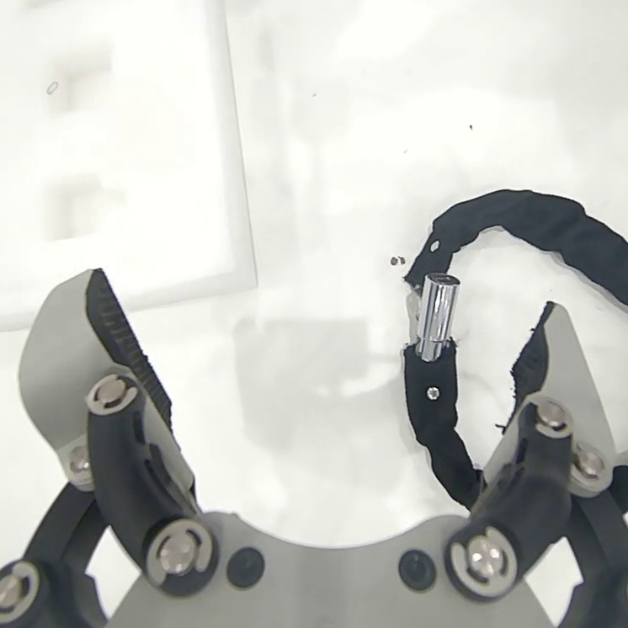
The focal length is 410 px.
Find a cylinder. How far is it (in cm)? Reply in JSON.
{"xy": [438, 317], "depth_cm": 21.7}
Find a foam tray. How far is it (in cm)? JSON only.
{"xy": [89, 111], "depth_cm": 26.4}
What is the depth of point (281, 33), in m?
0.297
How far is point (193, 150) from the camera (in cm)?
24.5
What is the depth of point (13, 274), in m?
0.246
